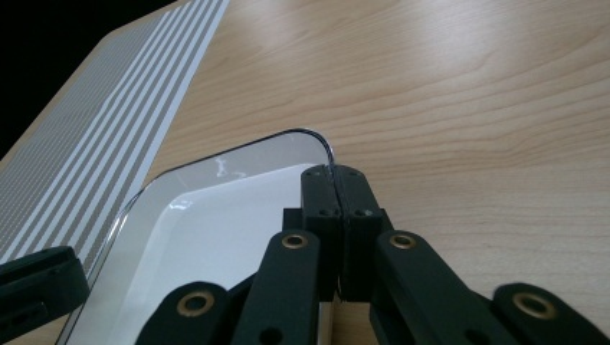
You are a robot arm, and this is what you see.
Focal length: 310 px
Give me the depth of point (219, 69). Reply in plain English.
Close to 321 mm.

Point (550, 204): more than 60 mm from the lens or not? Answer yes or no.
Yes

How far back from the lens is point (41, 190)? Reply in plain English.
The depth is 333 mm.

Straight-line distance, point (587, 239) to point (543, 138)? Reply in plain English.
It comes to 50 mm.

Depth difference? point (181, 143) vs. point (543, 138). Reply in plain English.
Just about 126 mm.

